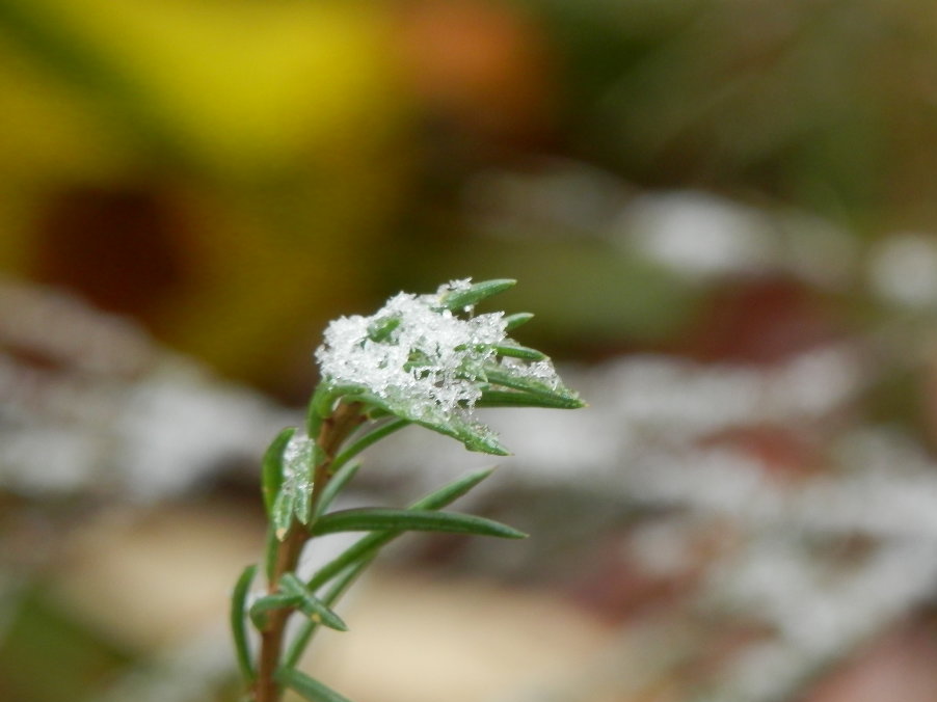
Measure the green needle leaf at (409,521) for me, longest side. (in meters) Probably 0.015 meters.
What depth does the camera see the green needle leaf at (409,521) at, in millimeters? Roughly 118 millimeters from the viewpoint.
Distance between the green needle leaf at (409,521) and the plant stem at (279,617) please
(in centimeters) It comes to 1.3 centimeters.
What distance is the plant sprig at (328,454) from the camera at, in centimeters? Close to 11.8 centimeters.
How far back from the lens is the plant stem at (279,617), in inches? I'd estimate 4.8 inches.
